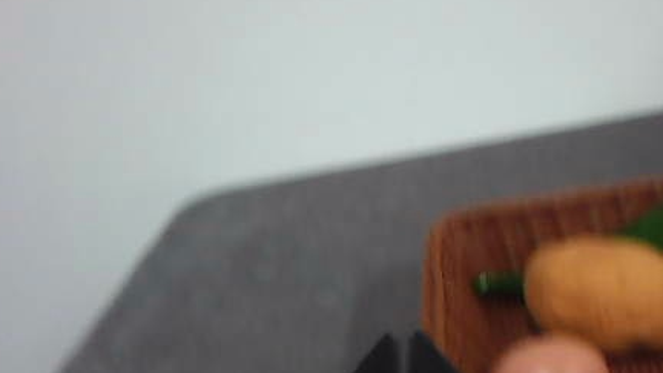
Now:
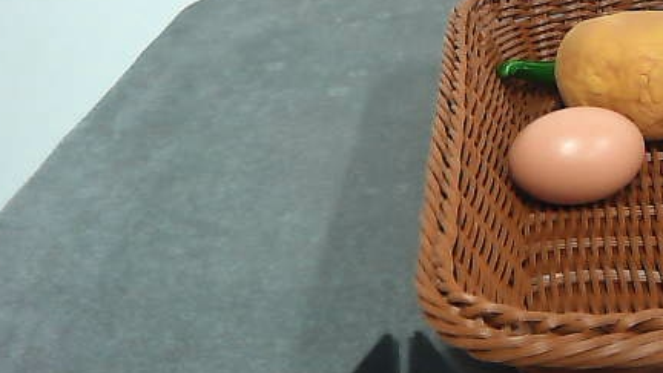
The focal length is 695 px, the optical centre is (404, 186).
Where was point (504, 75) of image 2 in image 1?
[479, 293]
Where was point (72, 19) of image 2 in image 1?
[69, 224]
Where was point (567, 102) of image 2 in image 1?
[537, 322]
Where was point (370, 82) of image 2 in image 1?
[356, 289]
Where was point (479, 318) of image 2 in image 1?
out of view
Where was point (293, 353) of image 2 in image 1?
out of view
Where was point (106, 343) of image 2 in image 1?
out of view
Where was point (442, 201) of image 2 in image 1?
out of view
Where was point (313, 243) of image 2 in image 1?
out of view
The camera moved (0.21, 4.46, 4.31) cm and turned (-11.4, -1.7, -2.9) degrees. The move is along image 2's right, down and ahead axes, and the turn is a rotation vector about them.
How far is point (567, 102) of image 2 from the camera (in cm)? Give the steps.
In image 1: (537, 322)
Lens distortion: small
Without the rotation = (537, 322) rotated by (11.4, 1.7, 2.9) degrees = (552, 189)
Parallax in y = 189 - 102 = 87 px
Pixels from centre = 189 - 186 = 3 px
Depth = (focal length × move down - pixels from centre × move ahead) / parallax = (695 × 4.46 - 3 × 4.31) / 87 = (3099.7 - 12.93) / 87 = 3086.77 / 87 = 35.5 cm
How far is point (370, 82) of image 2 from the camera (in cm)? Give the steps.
In image 1: (356, 289)
Lens distortion: small
Without the rotation = (356, 289) rotated by (11.4, 1.7, 2.9) degrees = (375, 148)
Parallax in y = 148 - 82 = 66 px
Pixels from centre = 148 - 186 = -38 px
Depth = (focal length × move down - pixels from centre × move ahead) / parallax = (695 × 4.46 - (-38) × 4.31) / 66 = (3099.7 - (-163.78)) / 66 = 3263.48 / 66 = 49.4 cm
